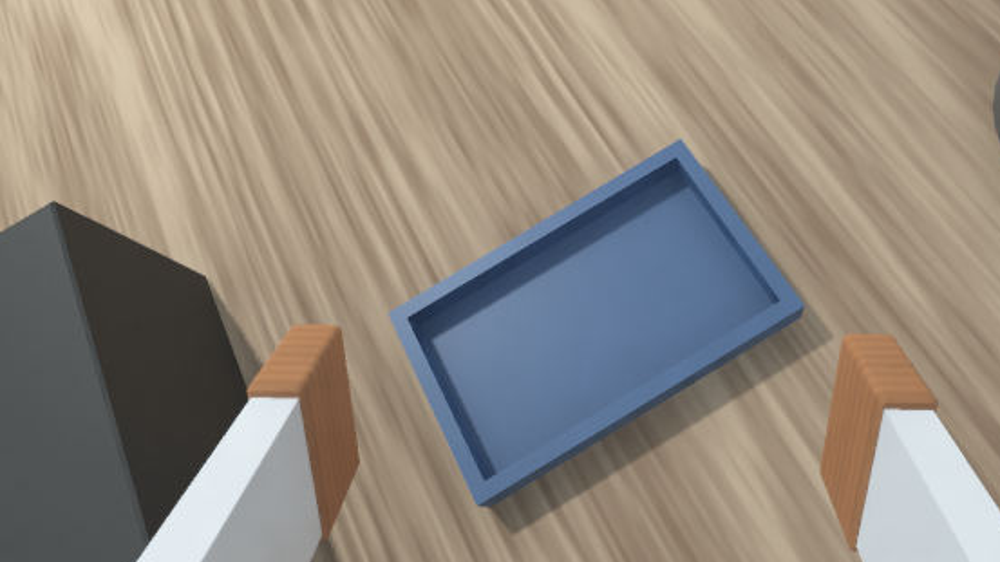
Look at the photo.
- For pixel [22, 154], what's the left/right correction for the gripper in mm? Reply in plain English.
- 222 millimeters to the left, approximately.
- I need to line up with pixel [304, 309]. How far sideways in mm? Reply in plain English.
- Close to 94 millimeters to the left.
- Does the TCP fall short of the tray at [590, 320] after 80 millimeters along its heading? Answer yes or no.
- yes
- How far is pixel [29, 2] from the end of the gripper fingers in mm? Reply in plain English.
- Around 344 millimeters, I'd say.
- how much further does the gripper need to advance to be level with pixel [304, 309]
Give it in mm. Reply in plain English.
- 123 millimeters.
